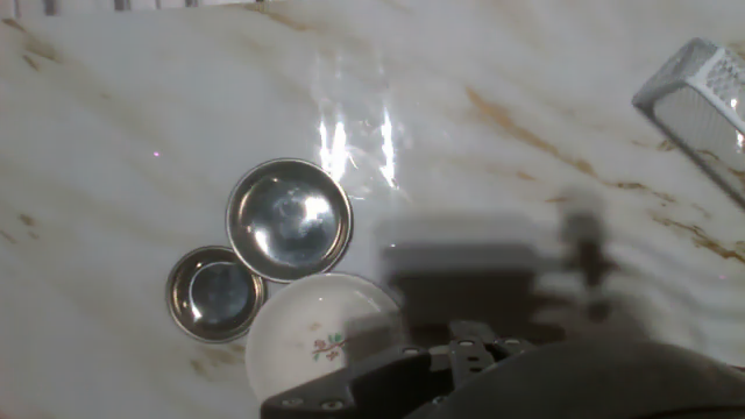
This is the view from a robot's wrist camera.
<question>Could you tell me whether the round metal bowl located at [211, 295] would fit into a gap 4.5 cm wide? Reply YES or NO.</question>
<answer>NO</answer>
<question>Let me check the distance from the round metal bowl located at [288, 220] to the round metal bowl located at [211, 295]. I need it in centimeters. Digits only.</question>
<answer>6.8</answer>
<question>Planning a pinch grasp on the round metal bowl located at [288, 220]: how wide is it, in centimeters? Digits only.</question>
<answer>7.8</answer>
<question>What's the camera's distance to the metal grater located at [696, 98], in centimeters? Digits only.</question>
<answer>33.1</answer>
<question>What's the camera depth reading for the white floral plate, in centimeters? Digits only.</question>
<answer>33.6</answer>
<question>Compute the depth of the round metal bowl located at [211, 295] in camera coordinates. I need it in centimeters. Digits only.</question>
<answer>33.6</answer>
